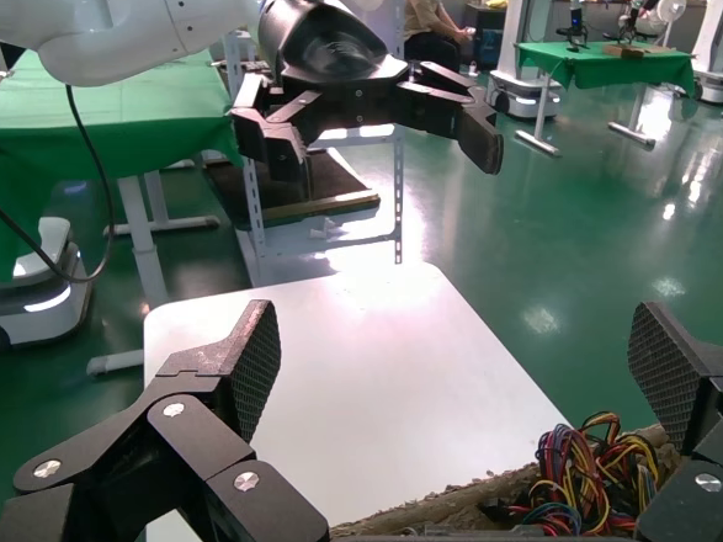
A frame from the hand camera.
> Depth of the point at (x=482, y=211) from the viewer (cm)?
It's about 303.6 cm away.
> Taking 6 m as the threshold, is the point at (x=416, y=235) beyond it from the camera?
No.
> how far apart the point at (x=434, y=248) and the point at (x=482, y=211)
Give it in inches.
The distance is about 21.2 in.
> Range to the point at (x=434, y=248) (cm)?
The camera is 267.5 cm from the point at (x=434, y=248).
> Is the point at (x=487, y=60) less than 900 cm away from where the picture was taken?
Yes.
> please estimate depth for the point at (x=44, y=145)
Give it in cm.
139.2 cm or so.
